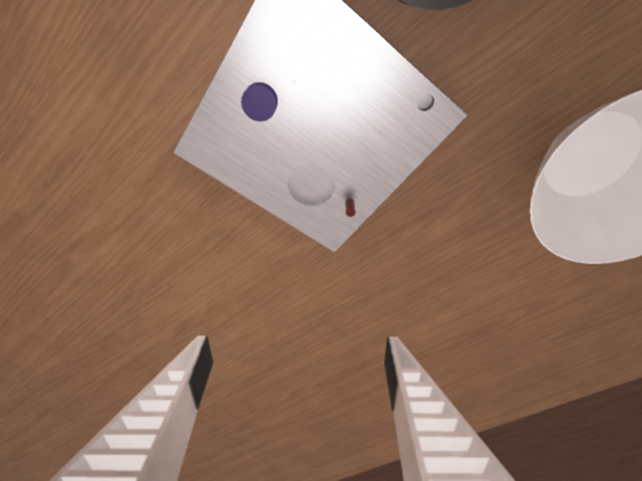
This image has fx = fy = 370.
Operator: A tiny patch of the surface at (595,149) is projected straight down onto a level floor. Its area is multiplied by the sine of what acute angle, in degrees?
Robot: approx. 90 deg
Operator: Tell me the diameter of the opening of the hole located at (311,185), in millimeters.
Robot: approx. 45 millimetres
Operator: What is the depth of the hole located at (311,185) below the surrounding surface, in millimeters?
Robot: approx. 5 millimetres
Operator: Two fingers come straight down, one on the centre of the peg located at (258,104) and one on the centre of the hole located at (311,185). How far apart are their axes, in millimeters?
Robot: approx. 89 millimetres
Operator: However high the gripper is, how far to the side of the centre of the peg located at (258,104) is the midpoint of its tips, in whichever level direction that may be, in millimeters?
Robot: approx. 55 millimetres
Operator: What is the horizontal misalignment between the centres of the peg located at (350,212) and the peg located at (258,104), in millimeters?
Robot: approx. 126 millimetres
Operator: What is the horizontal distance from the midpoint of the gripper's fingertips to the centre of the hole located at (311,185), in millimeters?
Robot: approx. 52 millimetres
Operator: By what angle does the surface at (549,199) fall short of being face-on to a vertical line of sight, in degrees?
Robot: approx. 57 deg
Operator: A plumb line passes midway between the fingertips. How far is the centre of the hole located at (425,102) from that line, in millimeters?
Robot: approx. 94 millimetres
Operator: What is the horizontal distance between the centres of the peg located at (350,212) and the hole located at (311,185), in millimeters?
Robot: approx. 42 millimetres
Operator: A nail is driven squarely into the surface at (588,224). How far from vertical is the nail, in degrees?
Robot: approx. 58 deg
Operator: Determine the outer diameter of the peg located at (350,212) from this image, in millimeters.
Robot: approx. 9 millimetres
